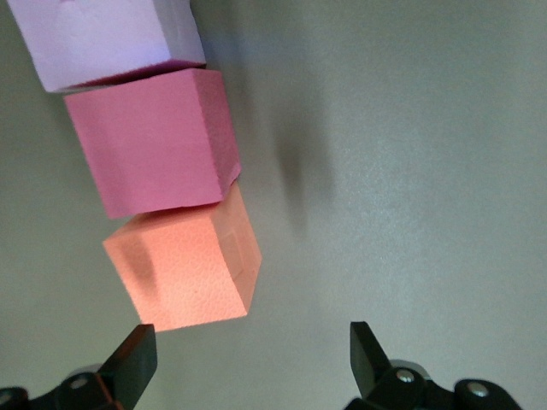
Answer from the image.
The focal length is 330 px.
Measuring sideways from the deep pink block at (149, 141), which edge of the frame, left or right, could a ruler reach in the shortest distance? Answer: Left
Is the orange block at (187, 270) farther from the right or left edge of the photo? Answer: Right
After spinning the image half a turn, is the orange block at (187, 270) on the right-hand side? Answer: Yes
